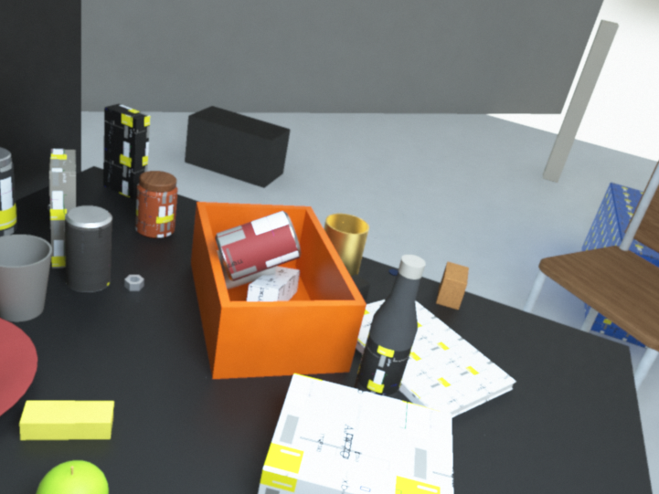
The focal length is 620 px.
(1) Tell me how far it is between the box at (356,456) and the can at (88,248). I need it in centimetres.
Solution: roughly 50.5 centimeters
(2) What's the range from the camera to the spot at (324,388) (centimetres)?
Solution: roughly 78.1 centimeters
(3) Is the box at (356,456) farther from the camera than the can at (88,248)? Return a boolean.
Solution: false
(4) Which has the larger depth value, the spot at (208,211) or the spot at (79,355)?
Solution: the spot at (208,211)
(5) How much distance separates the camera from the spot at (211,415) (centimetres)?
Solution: roughly 79.2 centimeters
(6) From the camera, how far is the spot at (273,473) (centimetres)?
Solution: roughly 65.6 centimeters
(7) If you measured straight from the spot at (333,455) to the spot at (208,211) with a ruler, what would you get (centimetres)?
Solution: roughly 49.9 centimeters
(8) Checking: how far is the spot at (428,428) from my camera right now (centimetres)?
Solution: roughly 75.3 centimeters
